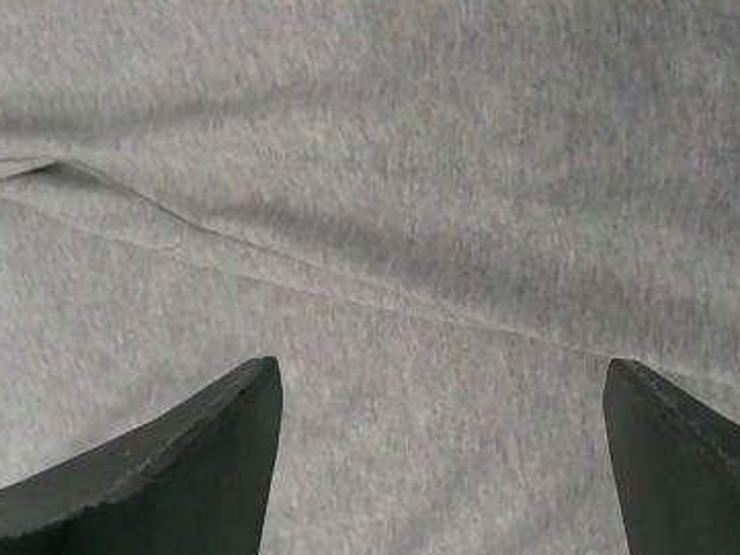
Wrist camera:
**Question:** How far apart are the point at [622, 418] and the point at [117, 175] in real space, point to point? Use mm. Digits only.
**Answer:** 238

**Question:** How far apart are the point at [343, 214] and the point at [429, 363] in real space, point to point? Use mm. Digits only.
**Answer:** 58

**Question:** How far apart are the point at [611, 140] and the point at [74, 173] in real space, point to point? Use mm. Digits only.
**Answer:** 220

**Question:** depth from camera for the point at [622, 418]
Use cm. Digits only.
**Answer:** 13.6

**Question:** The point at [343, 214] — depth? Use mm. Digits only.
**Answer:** 267

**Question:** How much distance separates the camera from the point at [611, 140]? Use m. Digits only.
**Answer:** 0.215

